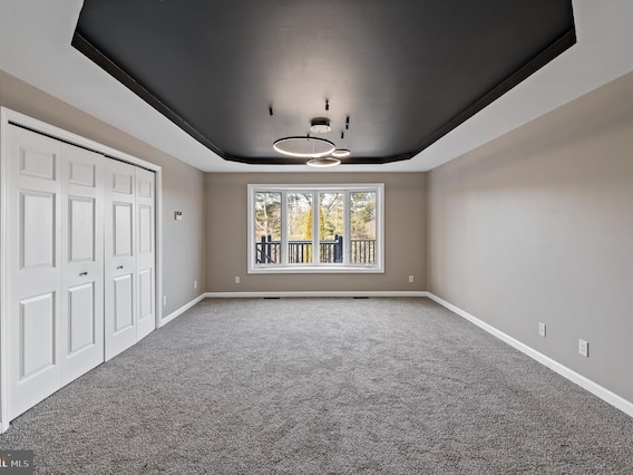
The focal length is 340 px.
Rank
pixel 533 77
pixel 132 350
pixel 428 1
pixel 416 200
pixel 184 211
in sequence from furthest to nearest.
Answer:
1. pixel 416 200
2. pixel 184 211
3. pixel 132 350
4. pixel 533 77
5. pixel 428 1

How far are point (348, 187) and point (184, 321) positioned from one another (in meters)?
3.66

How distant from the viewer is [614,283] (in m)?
2.54

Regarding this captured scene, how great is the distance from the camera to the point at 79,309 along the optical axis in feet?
9.79

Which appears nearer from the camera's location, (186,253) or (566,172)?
(566,172)

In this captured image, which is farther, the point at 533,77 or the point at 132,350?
the point at 132,350

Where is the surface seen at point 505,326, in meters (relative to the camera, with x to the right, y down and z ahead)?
(2.17, 1.02, 3.91)

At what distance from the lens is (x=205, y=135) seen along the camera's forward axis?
14.1 feet

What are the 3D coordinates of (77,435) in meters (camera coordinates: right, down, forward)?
(-1.52, 1.25, 2.12)

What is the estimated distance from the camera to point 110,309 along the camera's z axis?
3454 mm

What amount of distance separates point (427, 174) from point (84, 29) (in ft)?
18.1

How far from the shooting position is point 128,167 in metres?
3.73

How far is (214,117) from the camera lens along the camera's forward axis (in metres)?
3.62

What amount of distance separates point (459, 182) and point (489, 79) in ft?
8.19

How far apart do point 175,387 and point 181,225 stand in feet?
9.52

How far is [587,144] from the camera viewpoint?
277 cm

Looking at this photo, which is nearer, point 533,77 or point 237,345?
point 533,77

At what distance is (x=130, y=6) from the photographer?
5.85 feet

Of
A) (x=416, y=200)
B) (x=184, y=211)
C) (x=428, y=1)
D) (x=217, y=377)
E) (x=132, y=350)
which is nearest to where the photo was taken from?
(x=428, y=1)

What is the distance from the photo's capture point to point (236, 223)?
627 cm

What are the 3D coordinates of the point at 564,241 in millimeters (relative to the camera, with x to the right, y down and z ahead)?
(2198, 34, 3024)

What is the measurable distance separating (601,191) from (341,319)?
10.6 feet

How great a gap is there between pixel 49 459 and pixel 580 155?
169 inches
